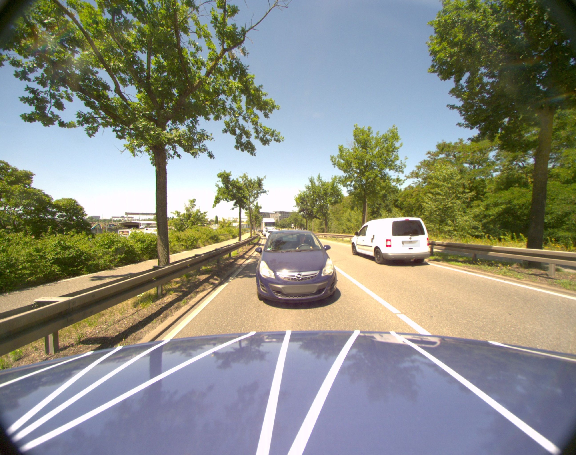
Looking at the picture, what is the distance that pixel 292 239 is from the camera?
5333 mm

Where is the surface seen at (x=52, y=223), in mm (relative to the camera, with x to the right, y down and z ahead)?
(-13851, -346, 11833)

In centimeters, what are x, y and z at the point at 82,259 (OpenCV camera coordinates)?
(-663, 94, 649)

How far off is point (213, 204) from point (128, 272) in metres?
8.92

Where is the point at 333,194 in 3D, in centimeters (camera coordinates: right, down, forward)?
(620, -492, 2839)

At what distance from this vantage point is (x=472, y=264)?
7.37 m

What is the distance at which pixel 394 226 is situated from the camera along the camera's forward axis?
692 cm

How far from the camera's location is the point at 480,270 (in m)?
6.47

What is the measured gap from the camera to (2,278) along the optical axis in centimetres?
446

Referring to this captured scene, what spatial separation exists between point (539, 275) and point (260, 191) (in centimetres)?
2574

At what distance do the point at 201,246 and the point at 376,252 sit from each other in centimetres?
1322

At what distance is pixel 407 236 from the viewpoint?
6153 millimetres

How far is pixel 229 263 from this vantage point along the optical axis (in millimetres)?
9035

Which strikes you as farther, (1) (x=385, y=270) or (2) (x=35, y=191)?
(2) (x=35, y=191)

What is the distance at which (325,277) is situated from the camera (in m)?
3.80

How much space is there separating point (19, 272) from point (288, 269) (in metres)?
6.42

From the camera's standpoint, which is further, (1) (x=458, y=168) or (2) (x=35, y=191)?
(1) (x=458, y=168)

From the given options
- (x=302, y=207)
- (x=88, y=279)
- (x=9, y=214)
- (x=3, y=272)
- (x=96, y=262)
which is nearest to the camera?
(x=3, y=272)

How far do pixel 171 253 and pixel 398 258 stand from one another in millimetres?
11447

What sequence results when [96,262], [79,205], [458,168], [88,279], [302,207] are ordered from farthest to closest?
[302,207], [458,168], [79,205], [96,262], [88,279]

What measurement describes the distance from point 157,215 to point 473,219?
84.9 feet

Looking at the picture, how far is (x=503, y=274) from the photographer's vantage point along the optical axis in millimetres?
5811

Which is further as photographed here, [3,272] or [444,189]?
[444,189]
